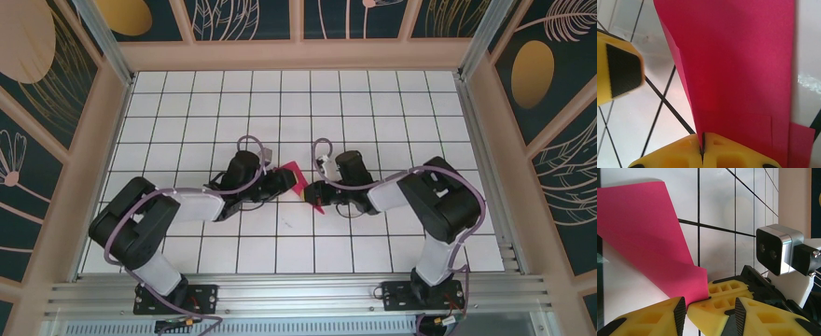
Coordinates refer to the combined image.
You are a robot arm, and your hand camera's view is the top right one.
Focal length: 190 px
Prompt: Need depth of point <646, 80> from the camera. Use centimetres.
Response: The camera is 17.6 cm from point <646, 80>.

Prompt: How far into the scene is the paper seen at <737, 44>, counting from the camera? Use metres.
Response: Approximately 0.101 m.

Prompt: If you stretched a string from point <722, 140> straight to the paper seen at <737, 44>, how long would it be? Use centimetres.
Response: Just about 5.0 cm.

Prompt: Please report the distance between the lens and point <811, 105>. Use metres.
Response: The depth is 0.077 m.

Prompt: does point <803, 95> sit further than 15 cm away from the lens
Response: No.

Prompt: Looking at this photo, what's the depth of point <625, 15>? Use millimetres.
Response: Somewhere near 235 mm.

